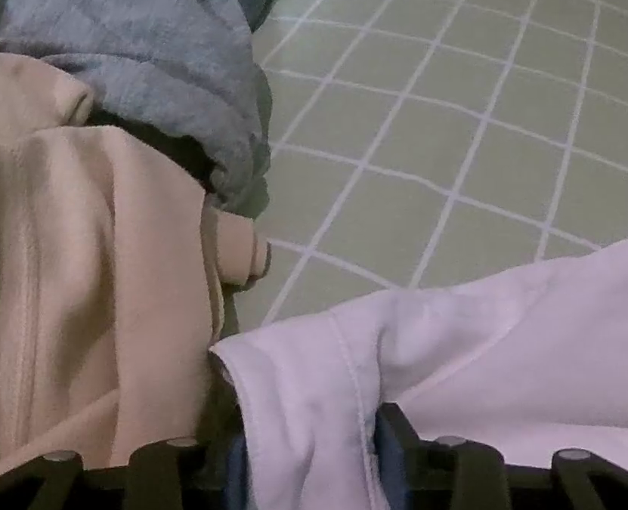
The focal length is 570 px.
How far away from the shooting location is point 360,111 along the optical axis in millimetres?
252

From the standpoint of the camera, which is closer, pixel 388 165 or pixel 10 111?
pixel 10 111

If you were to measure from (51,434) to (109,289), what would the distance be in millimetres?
45

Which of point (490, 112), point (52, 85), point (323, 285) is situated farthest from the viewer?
point (490, 112)

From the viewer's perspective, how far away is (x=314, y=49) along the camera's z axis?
0.284m

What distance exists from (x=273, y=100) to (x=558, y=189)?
0.136 m

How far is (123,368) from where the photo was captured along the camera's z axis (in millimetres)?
137

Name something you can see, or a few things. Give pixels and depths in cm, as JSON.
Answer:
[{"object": "green checked sheet", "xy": [506, 100], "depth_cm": 24.8}, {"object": "grey garment", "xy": [91, 1], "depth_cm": 20.0}]

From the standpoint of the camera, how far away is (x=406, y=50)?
0.276 metres

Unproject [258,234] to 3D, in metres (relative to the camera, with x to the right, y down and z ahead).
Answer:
(-0.021, -0.008, 0.209)

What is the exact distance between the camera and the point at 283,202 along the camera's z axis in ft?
0.739

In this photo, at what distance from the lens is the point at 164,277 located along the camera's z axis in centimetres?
15.5

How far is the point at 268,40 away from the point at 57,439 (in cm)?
23.9

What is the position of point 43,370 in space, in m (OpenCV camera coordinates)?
(-0.068, 0.028, 0.128)

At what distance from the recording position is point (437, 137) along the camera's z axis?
0.238m

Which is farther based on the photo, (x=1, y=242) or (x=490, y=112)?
(x=490, y=112)

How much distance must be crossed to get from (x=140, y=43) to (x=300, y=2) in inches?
5.78

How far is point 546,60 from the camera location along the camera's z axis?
26.3cm
